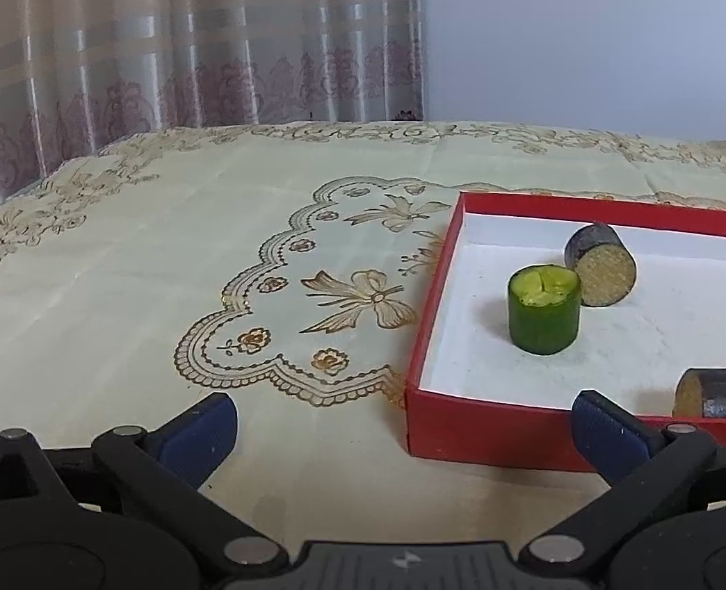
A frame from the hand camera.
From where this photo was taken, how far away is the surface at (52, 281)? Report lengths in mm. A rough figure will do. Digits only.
319
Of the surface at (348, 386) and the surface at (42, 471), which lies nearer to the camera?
surface at (42, 471)
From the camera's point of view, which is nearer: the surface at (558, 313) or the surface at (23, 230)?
surface at (558, 313)
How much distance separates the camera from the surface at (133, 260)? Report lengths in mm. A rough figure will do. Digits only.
339
